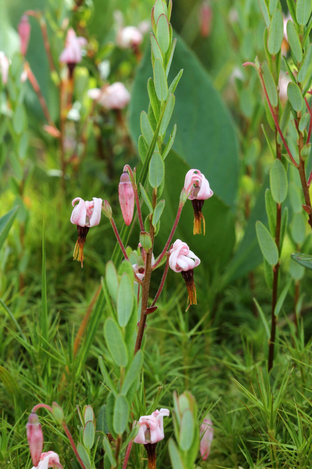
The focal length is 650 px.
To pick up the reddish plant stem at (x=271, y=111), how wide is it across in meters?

I'd put it at 0.001 meters.

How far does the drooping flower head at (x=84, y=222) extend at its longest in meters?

It's about 0.015 meters long.

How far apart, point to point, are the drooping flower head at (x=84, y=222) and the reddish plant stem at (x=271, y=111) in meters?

approx 0.061 meters

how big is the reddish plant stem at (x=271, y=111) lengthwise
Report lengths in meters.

0.030 meters end to end.

